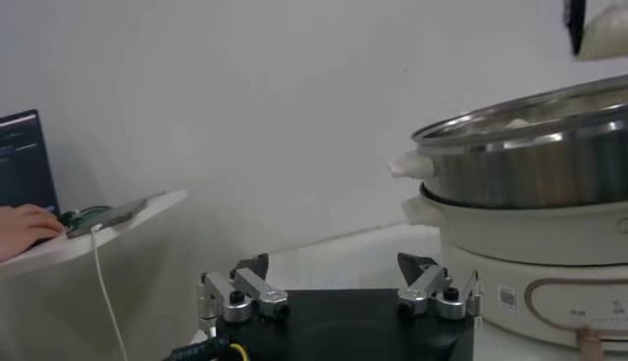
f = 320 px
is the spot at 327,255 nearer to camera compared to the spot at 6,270 no
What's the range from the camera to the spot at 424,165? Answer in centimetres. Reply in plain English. I'd estimate 35.9 cm.
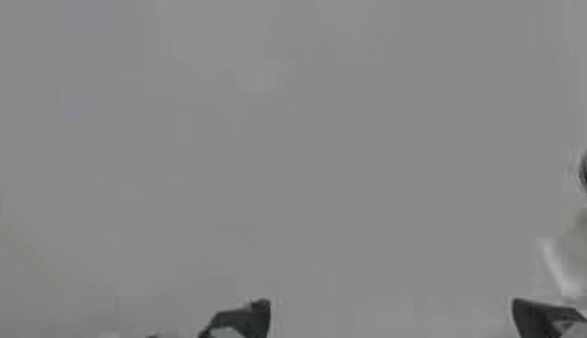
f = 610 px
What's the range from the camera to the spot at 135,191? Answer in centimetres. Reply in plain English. I'd estimate 68.3 cm.
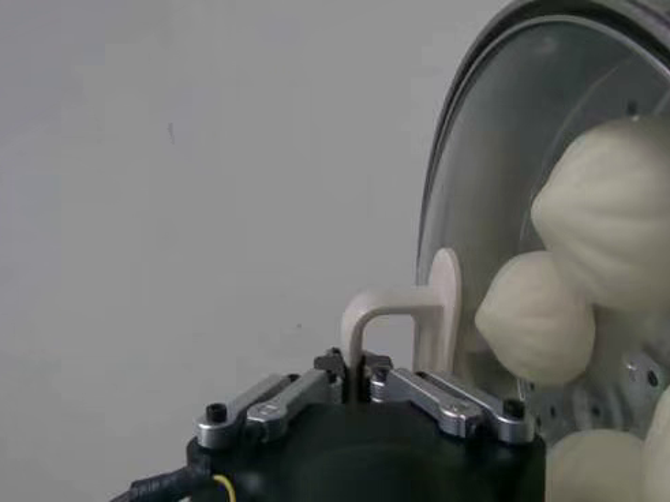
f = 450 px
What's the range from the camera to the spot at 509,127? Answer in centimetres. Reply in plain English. I'd estimate 25.6 cm.
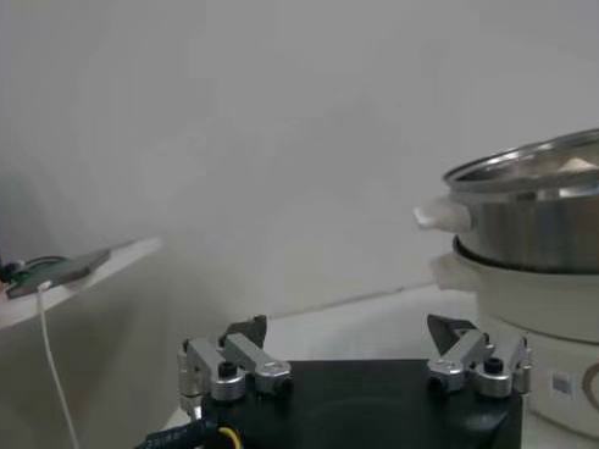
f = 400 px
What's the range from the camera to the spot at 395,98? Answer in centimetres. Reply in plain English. I'd estimate 66.8 cm.
